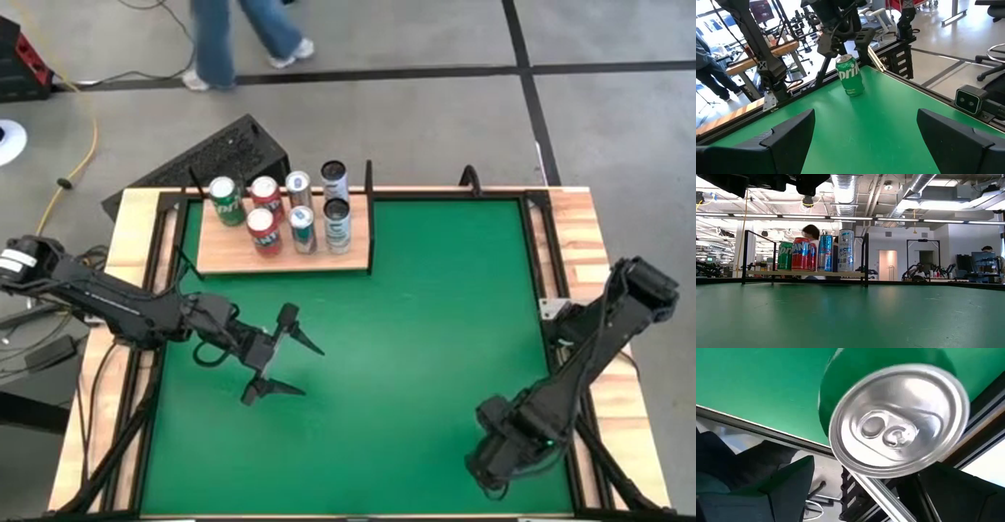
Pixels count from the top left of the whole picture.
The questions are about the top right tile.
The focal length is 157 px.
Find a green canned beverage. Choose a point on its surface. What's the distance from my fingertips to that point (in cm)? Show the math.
Where the fingertips would meet: at (866, 116), depth ≈ 11.0 cm
Green canned beverage: at (850, 74), depth ≈ 48.1 cm
Ahead = object depth − fingertip depth = 48.1 − 11.0 = 37.1 cm
Right of the fingertips ≈ -1.4 cm
Down from the fingertips ≈ -6.0 cm
Distance = √(ahead² + right² + down²) = √(37.1² + (-1.4)² + (-6.0)²) = 37.6 cm
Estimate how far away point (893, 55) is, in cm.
72.8
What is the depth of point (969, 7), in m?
3.536
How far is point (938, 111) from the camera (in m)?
0.365
